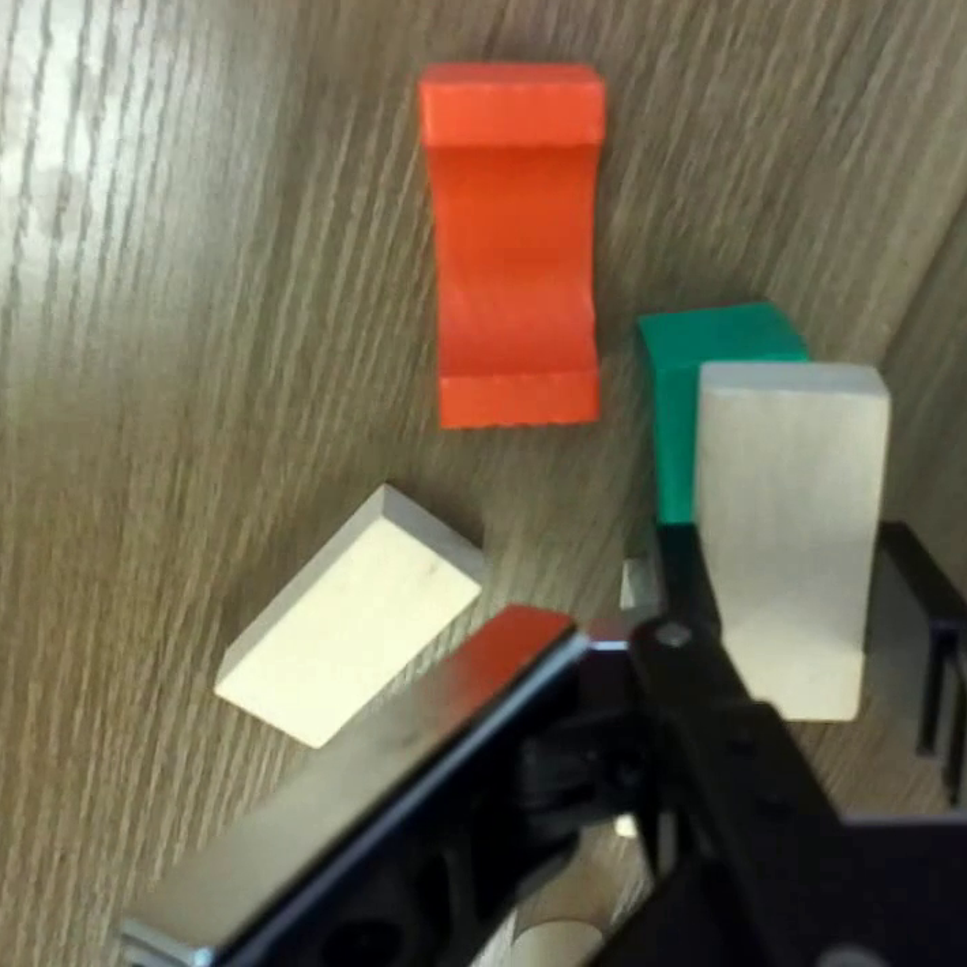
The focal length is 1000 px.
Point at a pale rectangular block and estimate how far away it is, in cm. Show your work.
Pixel: (384, 587)
Edge pixels: (260, 718), (444, 524)
Apparent size = sqrt((444 - 260)**2 + (718 - 524)**2) = 267 px
True size ~ 6.6 cm
Depth = focal length * true size / apparent size = 1000 * 6.6 / 267 = 24.7 cm
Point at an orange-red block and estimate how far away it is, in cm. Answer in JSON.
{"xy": [511, 117], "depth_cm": 16.8}
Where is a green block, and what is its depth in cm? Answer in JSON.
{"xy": [729, 331], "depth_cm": 20.1}
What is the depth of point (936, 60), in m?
0.198
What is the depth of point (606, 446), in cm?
23.0
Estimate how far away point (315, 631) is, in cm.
23.1
